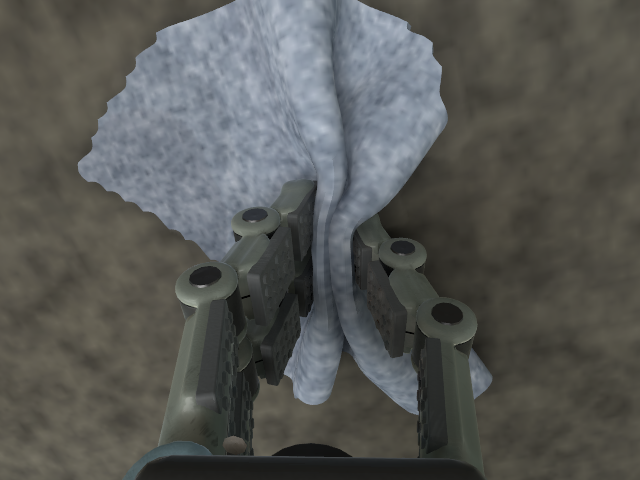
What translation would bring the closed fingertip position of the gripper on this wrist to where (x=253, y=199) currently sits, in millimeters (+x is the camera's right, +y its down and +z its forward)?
(-31, -16, 5)

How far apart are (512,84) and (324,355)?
0.12 metres

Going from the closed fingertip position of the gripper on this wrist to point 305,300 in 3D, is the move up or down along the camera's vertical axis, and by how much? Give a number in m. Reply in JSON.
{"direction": "down", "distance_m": 0.021}

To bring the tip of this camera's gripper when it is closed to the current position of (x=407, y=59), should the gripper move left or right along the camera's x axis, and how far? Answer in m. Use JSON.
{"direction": "right", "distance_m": 0.024}

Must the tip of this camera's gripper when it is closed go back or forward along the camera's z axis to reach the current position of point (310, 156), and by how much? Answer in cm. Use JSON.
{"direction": "back", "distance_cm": 1.9}

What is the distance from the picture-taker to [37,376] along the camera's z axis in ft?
0.64

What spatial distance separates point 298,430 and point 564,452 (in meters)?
0.13

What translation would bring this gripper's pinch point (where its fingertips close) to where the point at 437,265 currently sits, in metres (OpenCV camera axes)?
(0.045, 0.010, 0.018)

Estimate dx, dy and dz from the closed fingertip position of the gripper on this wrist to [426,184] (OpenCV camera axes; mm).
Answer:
(37, -22, 7)

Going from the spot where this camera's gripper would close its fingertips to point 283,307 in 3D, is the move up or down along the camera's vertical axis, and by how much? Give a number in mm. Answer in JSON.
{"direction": "down", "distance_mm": 21}

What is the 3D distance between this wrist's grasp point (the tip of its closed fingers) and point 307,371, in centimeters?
5.2

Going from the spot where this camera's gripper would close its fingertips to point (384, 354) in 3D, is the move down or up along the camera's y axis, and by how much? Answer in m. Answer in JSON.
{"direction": "down", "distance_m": 0.042}

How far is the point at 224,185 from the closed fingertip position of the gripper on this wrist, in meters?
0.05

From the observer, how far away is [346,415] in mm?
193

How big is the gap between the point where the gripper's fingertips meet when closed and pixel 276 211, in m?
0.03

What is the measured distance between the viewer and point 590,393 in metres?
0.18

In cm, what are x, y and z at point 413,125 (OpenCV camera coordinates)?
(2.9, -3.6, 12.2)

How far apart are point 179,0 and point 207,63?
0.02 metres

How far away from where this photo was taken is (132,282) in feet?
0.57

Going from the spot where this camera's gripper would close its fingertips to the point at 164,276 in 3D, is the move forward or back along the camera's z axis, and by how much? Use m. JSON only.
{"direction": "forward", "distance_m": 0.026}
